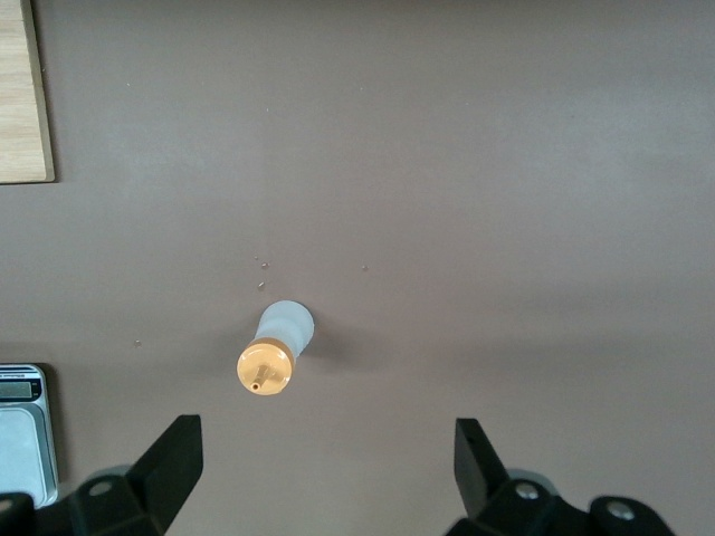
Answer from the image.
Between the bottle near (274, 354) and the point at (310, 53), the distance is 14.3 inches.
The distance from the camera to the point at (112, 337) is 22.9 inches.
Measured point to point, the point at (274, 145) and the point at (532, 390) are 18.5 inches apart.
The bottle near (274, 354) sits 16.2 inches from the camera.
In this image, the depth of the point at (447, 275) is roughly 22.2 inches.
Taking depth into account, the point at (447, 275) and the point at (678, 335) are 12.6 inches apart.
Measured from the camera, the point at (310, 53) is 20.7 inches away.
